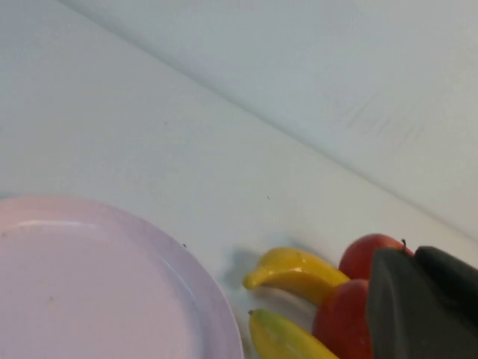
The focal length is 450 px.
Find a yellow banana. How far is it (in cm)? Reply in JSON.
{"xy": [291, 269], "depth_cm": 38.1}
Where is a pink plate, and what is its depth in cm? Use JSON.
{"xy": [97, 286], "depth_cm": 28.1}
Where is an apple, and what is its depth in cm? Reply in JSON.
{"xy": [340, 328], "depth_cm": 32.9}
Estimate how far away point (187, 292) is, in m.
0.319
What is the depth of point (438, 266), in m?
0.098
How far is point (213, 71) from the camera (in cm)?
73.4
